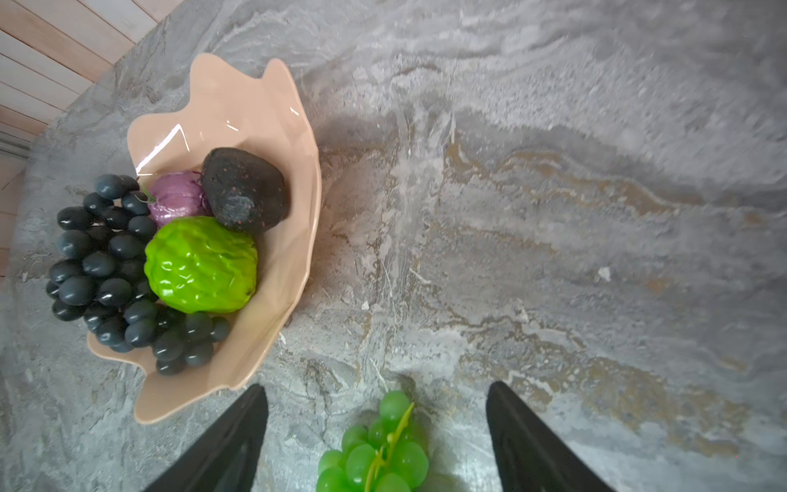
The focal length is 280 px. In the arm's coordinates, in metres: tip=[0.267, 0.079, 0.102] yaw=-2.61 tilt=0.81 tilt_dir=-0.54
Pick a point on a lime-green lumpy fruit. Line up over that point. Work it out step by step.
Lime-green lumpy fruit: at (200, 265)
Where the gripper would land: (436, 355)
Error right in the picture ≈ -0.144 m
Error up in the picture ≈ 0.055 m
Picture right, in the arm's axes = (cos(yaw), sin(yaw)) = (cos(-2.61), sin(-2.61)) = (-0.862, -0.507)
Picture up, in the arm's axes = (-sin(yaw), cos(yaw)) = (0.507, -0.862)
Move = error right × picture right + error up × picture up = -0.144 × (-0.862, -0.507) + 0.055 × (0.507, -0.862) = (0.152, 0.026) m
New position = tip + move = (0.267, 0.079) + (0.152, 0.026) = (0.419, 0.105) m
Length of the move = √(0.152² + 0.026²) = 0.154 m
Lined up before the move (within 0.02 m)? 0.154 ≥ 0.02, so no
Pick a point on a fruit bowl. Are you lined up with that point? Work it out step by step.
Fruit bowl: at (242, 111)
Where the gripper would land: (436, 355)
Error right in the picture ≈ -0.150 m
Error up in the picture ≈ 0.185 m
Picture right, in the arm's axes = (cos(yaw), sin(yaw)) = (cos(-2.61), sin(-2.61)) = (-0.862, -0.507)
Picture up, in the arm's axes = (-sin(yaw), cos(yaw)) = (0.507, -0.862)
Move = error right × picture right + error up × picture up = -0.150 × (-0.862, -0.507) + 0.185 × (0.507, -0.862) = (0.223, -0.083) m
New position = tip + move = (0.267, 0.079) + (0.223, -0.083) = (0.490, -0.004) m
Length of the move = √(0.223² + (-0.083)²) = 0.238 m
Lined up (within 0.02 m)? 0.238 ≥ 0.02, so no
